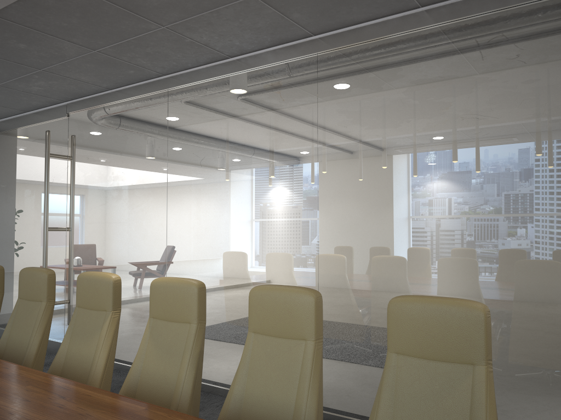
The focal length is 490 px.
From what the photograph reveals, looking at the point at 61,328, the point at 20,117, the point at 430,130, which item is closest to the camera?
the point at 430,130

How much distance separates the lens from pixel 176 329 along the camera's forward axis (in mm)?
2914

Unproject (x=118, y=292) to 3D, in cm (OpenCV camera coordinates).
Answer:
(-111, 57, 333)

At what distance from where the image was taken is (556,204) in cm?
337

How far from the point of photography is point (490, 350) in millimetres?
1976

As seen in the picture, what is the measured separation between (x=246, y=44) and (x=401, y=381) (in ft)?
11.8

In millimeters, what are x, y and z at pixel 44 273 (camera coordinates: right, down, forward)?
(-1836, 497, 3783)

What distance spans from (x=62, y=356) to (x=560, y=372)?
3.44 m

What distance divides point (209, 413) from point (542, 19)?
14.0 ft

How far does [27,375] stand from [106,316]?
688 millimetres

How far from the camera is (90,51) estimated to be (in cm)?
486

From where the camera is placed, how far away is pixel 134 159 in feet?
19.5

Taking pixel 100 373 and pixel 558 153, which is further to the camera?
pixel 558 153

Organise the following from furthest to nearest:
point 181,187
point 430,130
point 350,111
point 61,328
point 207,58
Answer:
point 61,328 → point 181,187 → point 207,58 → point 350,111 → point 430,130

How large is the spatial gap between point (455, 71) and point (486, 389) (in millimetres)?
2657

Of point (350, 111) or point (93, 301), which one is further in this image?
point (350, 111)

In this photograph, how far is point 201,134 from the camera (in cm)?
532

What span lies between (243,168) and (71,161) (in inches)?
120

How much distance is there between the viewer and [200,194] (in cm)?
529

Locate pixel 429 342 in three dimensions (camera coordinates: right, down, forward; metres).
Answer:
(0.63, 0.56, 2.06)

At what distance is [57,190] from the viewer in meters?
6.86

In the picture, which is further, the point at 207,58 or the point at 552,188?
the point at 207,58

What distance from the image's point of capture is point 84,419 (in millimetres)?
2055
